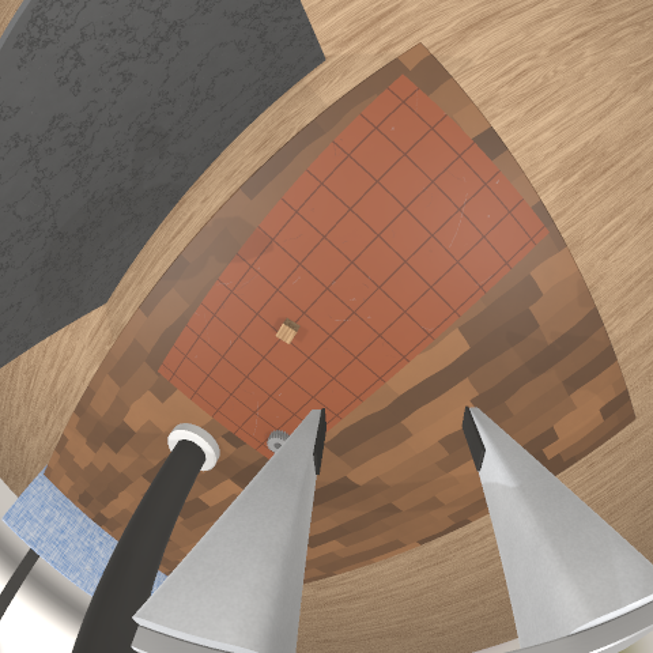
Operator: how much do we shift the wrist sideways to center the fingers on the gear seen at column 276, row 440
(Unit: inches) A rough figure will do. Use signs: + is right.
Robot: -6
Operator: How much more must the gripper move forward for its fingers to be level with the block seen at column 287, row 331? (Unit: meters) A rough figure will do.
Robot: 0.26
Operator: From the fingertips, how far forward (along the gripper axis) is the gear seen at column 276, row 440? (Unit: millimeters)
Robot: 266
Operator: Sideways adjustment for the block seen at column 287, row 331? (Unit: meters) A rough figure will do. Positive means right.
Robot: -0.10
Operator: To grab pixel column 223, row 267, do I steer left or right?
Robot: left
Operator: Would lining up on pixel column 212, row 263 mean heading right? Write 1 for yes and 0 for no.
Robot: 0
